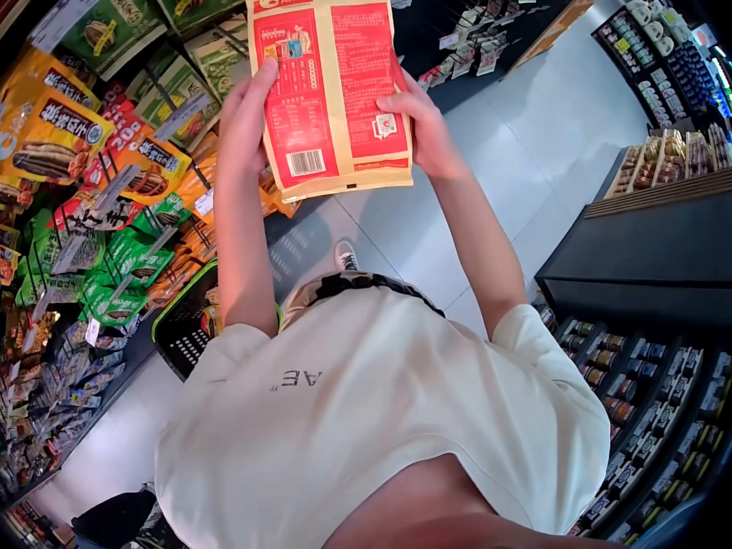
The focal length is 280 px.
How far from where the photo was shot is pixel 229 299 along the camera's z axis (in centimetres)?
30.7

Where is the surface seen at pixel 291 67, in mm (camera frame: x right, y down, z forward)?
(-66, -190, 200)

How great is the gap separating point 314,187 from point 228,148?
10.0cm

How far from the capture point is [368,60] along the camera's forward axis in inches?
8.11

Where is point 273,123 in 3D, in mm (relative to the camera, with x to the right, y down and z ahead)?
(-86, -143, 229)

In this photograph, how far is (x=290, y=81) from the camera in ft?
0.68

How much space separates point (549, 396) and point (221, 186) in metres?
0.37

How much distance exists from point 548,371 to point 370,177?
268mm

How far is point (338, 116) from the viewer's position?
0.23 meters

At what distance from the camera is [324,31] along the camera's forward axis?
0.623 ft

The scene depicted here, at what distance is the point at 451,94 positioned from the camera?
1279 mm

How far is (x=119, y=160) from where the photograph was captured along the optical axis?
1.168 feet

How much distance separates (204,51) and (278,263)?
106.8 cm

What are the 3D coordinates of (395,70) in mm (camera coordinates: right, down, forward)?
(34, -202, 226)

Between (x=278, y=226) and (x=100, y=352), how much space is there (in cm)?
121.2

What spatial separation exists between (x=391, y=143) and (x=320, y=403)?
236mm

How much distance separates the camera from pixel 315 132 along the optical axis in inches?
9.28

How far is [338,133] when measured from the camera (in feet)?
0.78
